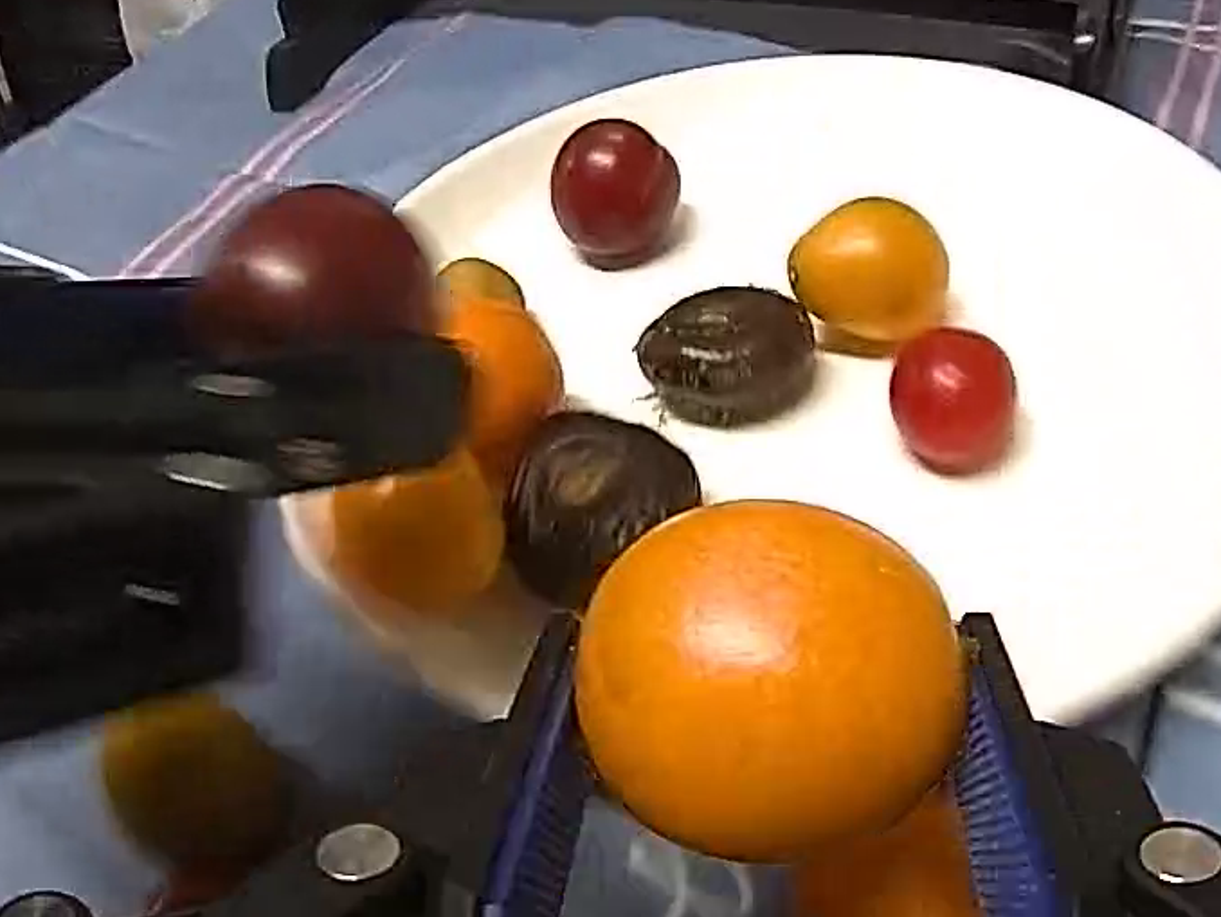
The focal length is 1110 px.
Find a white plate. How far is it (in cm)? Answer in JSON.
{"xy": [1151, 312], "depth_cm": 28.3}
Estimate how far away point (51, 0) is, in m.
1.431
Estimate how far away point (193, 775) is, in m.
0.181
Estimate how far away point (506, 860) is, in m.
0.078
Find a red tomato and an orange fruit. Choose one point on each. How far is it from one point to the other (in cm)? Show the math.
Red tomato: pixel (951, 384), depth ≈ 24.4 cm
Orange fruit: pixel (771, 678), depth ≈ 9.8 cm
Gap across the image ≈ 4.6 cm
Depth gap = 24.4 − 9.8 = 14.6 cm
Distance = √(gap across the image² + depth gap²) = √(4.6² + 14.6²) = 15.3 cm
